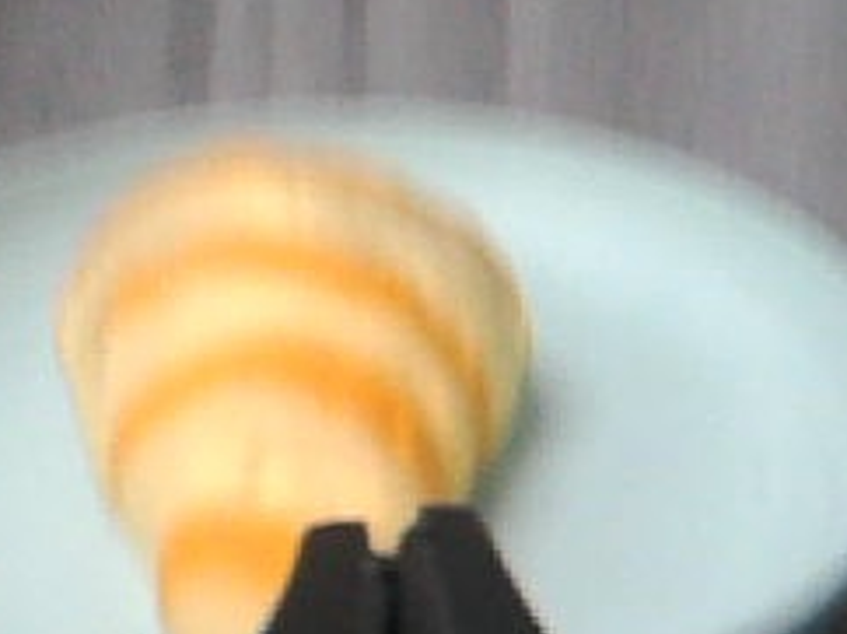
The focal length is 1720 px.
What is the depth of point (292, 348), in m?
0.27
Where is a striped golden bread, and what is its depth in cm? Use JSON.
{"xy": [295, 338], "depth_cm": 26.8}
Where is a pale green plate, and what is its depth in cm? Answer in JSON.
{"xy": [705, 474], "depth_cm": 30.1}
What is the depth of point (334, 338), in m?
0.27
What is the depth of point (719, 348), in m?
0.33
